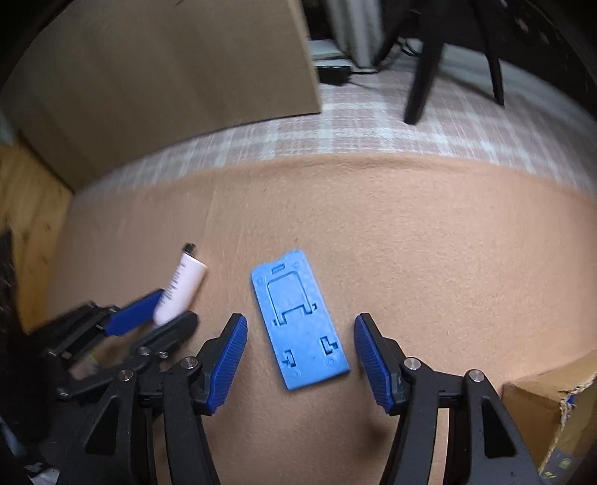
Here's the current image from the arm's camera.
If you measured straight from the spot at pixel (x=304, y=341) to the spot at pixel (x=344, y=284) with a ruler, what would you get?
about 40 millimetres
Give me the depth of the spot at pixel (x=222, y=265).
about 156 millimetres
What's the distance to the spot at pixel (x=309, y=183) from the camera position?
about 157 millimetres
How far does the spot at pixel (x=291, y=188) lie from the point of view of this shot?
about 159 millimetres
For this image, determine the depth of the spot at pixel (x=304, y=341).
about 121 millimetres
Distance of the spot at pixel (x=344, y=284) from the lens?
about 131 millimetres
dist the spot at pixel (x=471, y=140) to the spot at pixel (x=390, y=271)?
about 146 millimetres
